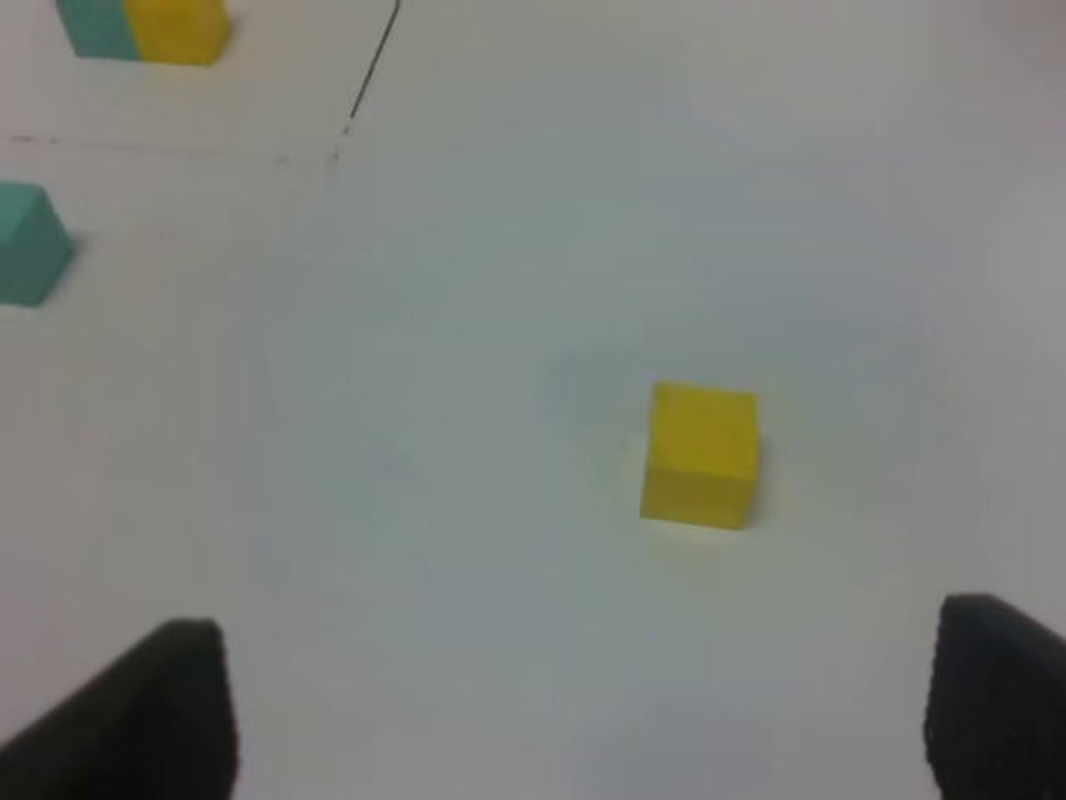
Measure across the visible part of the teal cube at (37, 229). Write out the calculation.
Physical span: about 5.3 cm
Endpoints: (37, 187), (37, 305)
Apparent span = 305 - 187 = 118 px
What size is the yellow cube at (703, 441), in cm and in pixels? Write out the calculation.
Physical span: about 5.3 cm
Endpoints: (695, 523), (709, 389)
Apparent span = sqrt((709 - 695)^2 + (523 - 389)^2) = 135 px
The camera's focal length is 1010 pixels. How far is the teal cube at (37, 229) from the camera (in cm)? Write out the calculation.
Depth = focal length * physical span / apparent span = 1010 * 5.3 / 118 = 45.4 cm
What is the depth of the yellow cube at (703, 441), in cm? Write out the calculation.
Depth = focal length * physical span / apparent span = 1010 * 5.3 / 135 = 39.7 cm
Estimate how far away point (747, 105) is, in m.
0.570
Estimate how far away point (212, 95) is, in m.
0.567
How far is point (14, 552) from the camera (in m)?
0.389
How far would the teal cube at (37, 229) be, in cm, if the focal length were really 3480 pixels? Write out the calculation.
Depth = focal length * physical span / apparent span = 3480 * 5.3 / 118 = 156.3 cm
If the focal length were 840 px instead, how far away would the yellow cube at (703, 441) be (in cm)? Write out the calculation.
Depth = focal length * physical span / apparent span = 840 * 5.3 / 135 = 33.0 cm
